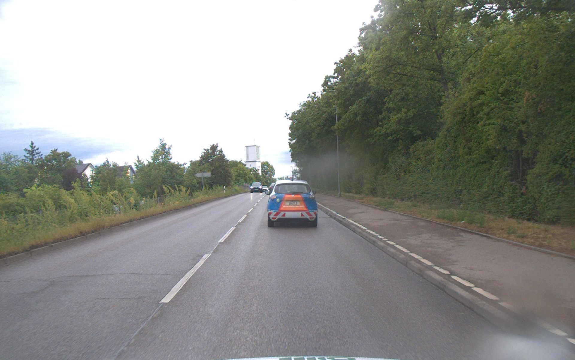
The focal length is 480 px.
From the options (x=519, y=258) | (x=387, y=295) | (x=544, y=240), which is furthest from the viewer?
(x=544, y=240)

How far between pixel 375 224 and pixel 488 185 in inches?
149

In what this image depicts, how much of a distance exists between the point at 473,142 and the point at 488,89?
1924mm

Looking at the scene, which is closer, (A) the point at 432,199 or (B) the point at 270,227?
(B) the point at 270,227

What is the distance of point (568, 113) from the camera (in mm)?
11681

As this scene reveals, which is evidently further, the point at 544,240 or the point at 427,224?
the point at 427,224

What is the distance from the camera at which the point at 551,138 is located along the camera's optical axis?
39.2 feet

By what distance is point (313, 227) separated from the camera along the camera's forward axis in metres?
15.8

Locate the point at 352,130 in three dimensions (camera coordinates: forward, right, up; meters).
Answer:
(35.88, 4.47, 3.25)

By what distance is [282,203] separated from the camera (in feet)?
50.0

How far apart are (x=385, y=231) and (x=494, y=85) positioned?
5.40m

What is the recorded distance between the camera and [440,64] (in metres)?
19.9

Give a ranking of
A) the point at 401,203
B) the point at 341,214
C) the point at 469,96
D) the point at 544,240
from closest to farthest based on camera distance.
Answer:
1. the point at 544,240
2. the point at 469,96
3. the point at 341,214
4. the point at 401,203

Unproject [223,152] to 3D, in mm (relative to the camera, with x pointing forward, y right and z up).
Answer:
(65201, -9304, 3153)

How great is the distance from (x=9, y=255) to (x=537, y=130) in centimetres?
1247

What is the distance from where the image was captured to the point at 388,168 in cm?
3281

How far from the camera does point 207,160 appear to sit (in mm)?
64022

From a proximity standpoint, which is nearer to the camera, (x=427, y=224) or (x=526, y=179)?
(x=526, y=179)

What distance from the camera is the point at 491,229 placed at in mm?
11682

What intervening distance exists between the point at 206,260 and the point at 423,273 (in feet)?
13.3

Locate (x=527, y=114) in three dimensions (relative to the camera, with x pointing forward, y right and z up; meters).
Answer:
(12.98, 6.33, 1.61)

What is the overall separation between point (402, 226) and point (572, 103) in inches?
209

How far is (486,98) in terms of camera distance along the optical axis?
47.3ft
